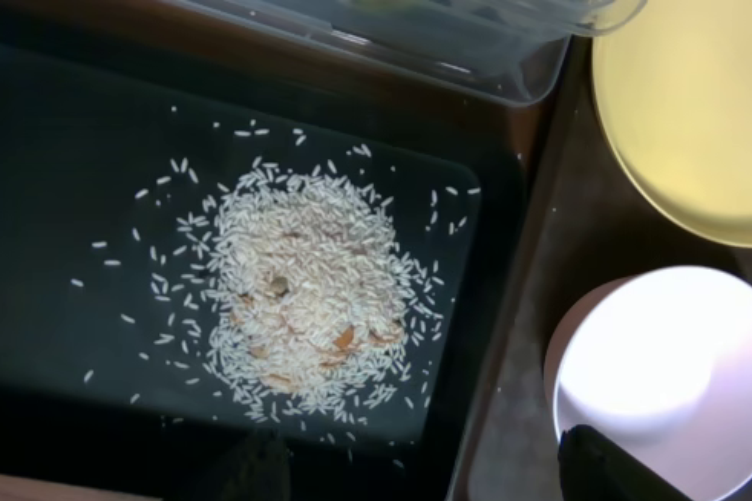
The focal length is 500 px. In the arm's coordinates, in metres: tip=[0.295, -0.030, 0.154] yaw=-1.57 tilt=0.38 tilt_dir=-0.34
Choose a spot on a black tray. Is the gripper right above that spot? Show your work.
Black tray: pixel (32, 169)
Spot straight below the gripper: (377, 312)
Offset right in the picture ≈ -0.160 m
Offset up in the picture ≈ 0.068 m
Picture right, in the arm's axes = (cos(yaw), sin(yaw)) = (cos(-1.57), sin(-1.57)) = (0.001, -1.000)
Picture up, in the arm's axes = (-sin(yaw), cos(yaw)) = (1.000, 0.001)
Move = offset right × picture right + offset up × picture up = -0.160 × (0.001, -1.000) + 0.068 × (1.000, 0.001) = (0.068, 0.160) m
Target = tip + move = (0.295, -0.030) + (0.068, 0.160) = (0.363, 0.130) m
Distance to move = √(0.068² + 0.160²) = 0.174 m
Lined up (within 0.02 m)? 0.174 ≥ 0.02, so no
